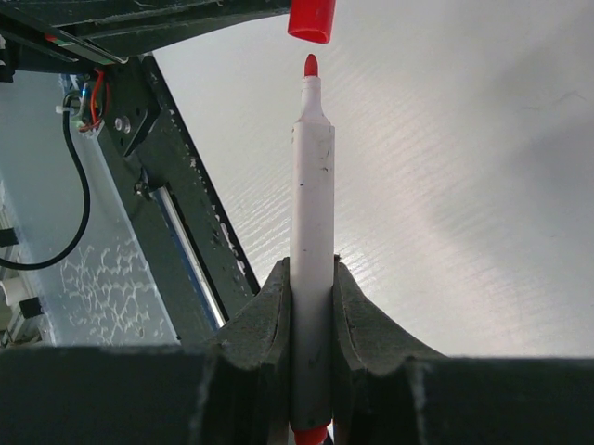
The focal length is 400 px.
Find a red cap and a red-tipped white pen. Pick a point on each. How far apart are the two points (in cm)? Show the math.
Red cap: at (310, 25), depth ≈ 10.9 cm
Red-tipped white pen: at (313, 129), depth ≈ 10.8 cm
Gap across the image ≈ 2.9 cm
Depth gap = 10.9 − 10.8 = 0.1 cm
Distance = √(gap across the image² + depth gap²) = √(2.9² + 0.1²) = 2.9 cm
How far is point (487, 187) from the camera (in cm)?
16.0
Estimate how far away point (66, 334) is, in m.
0.552
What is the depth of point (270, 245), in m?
0.250
